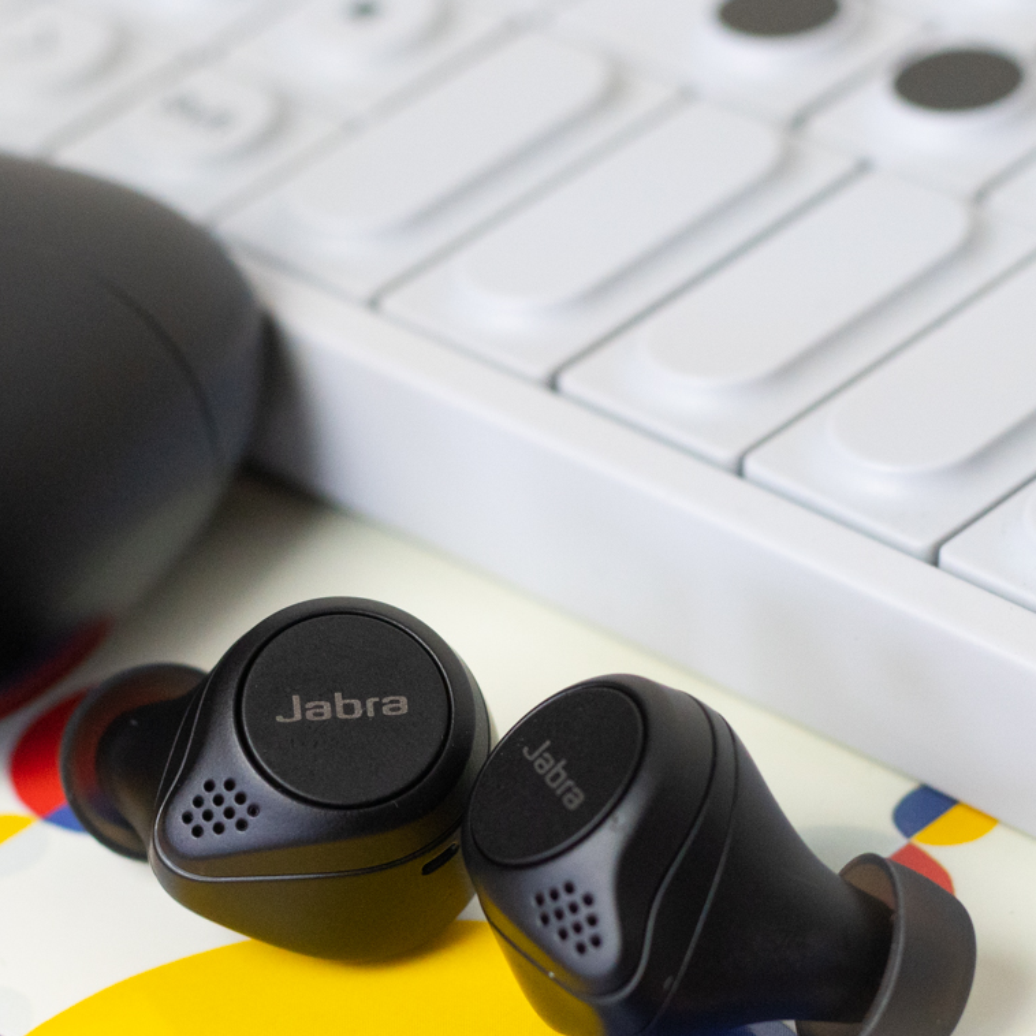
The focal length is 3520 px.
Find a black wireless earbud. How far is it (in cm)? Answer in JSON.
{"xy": [697, 891], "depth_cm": 15.8}
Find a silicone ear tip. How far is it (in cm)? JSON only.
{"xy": [908, 972], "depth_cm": 16.3}
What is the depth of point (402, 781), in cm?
16.4
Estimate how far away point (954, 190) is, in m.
0.193
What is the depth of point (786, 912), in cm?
16.1
